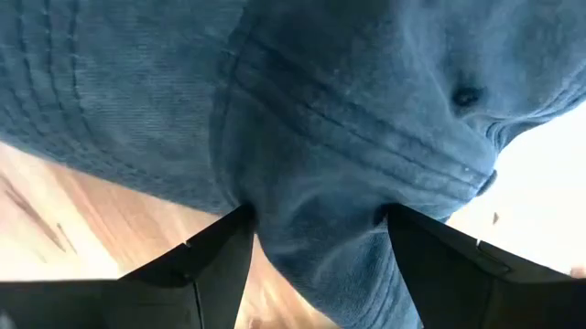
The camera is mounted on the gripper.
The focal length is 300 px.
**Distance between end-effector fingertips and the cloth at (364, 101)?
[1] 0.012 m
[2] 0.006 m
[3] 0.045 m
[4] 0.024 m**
3

